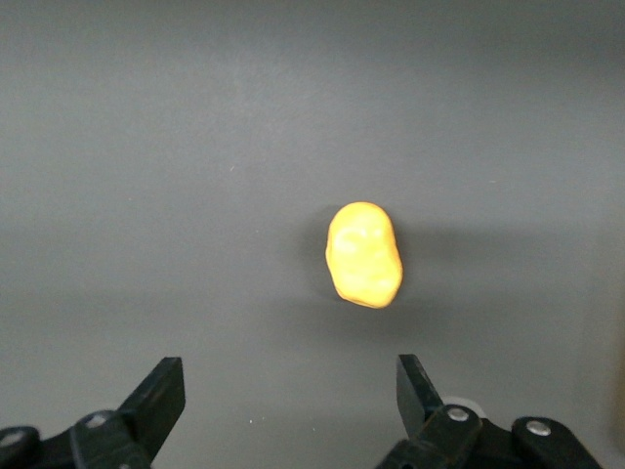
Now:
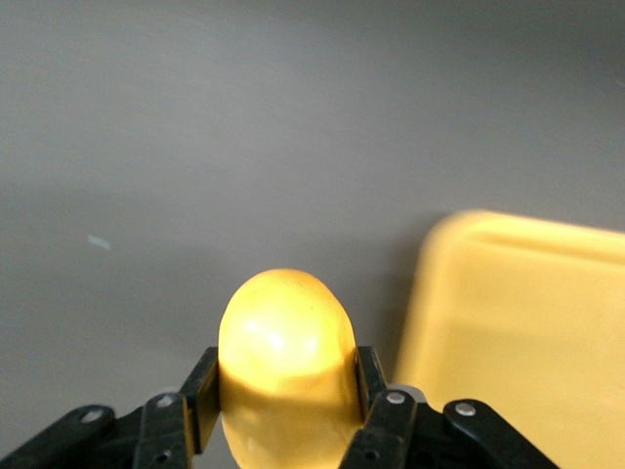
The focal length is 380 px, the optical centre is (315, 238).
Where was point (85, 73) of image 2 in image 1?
[378, 131]
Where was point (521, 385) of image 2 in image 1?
out of view
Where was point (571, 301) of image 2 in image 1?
out of view
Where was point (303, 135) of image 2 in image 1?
[570, 159]
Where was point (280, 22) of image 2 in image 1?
[550, 69]
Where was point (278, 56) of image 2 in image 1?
[548, 96]
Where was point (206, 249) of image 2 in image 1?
[486, 264]
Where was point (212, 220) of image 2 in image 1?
[491, 239]
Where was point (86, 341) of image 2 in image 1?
[377, 356]
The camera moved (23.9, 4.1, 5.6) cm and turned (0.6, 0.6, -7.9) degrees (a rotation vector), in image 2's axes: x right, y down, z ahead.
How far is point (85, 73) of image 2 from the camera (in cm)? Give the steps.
Match in image 1: (378, 131)
Lens distortion: small
Corrected for the turn = (378, 131) rotated by (-0.6, -0.6, 7.9) degrees = (388, 145)
Parallax in x = 388 - 85 = 303 px
Pixels from centre = 388 - 315 = 73 px
Depth = (focal length × move right - pixels from centre × move ahead) / parallax = (380 × 23.9 - 73 × 5.6) / 303 = (9082 - 408.8) / 303 = 8673.2 / 303 = 28.6 cm
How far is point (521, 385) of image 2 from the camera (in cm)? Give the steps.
Match in image 1: out of view, so can't triangulate
Depth by eye ≈ 29.8 cm
